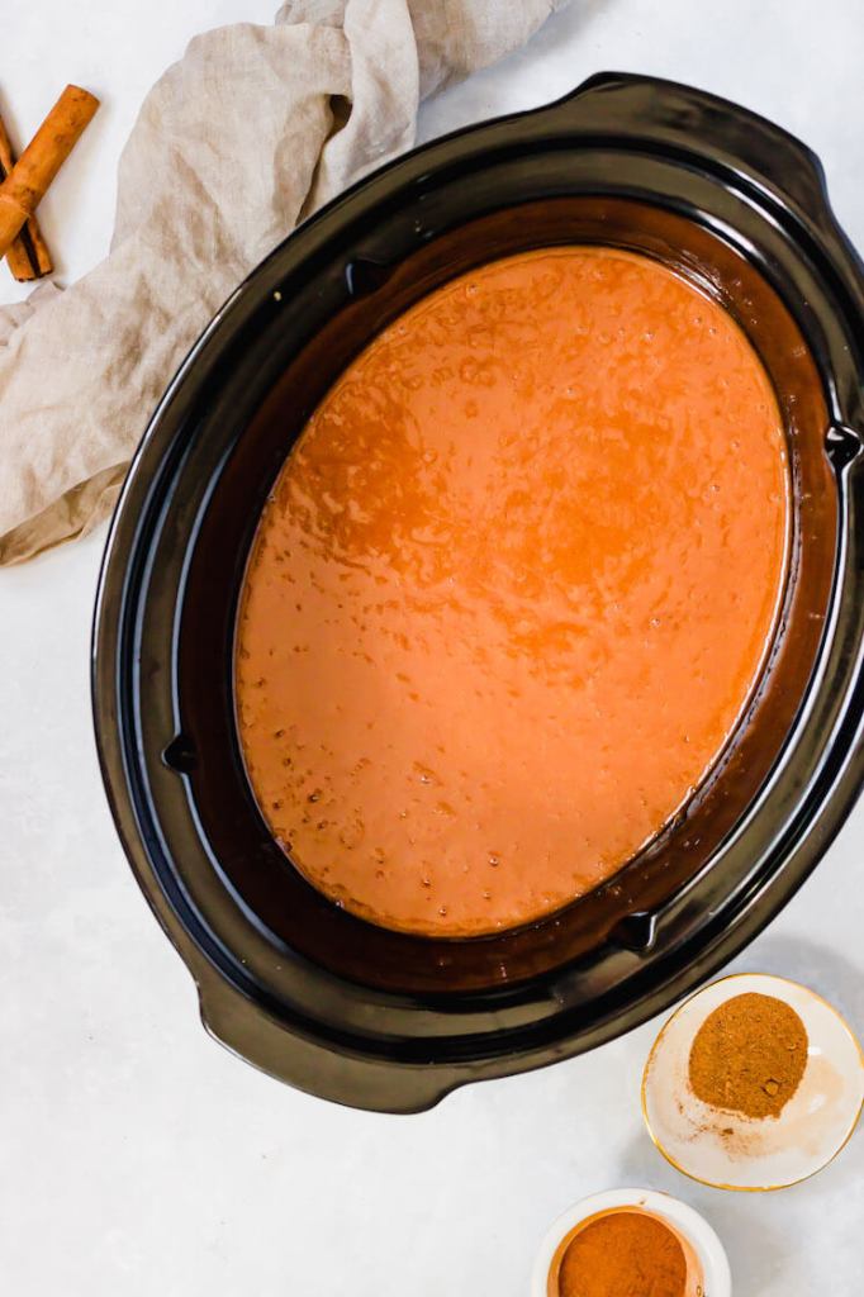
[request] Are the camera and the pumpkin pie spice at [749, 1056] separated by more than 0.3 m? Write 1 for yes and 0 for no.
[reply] 1
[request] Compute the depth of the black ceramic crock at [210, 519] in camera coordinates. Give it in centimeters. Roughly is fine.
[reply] Close to 59 cm.
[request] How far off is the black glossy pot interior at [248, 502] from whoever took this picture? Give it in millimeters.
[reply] The camera is 612 mm from the black glossy pot interior at [248, 502].
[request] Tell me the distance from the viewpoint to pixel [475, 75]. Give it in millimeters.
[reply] 648 mm from the camera.
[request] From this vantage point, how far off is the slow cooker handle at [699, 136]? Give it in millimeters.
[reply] That's 560 mm.
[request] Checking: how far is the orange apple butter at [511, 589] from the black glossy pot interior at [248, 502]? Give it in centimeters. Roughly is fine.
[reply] They're about 10 cm apart.
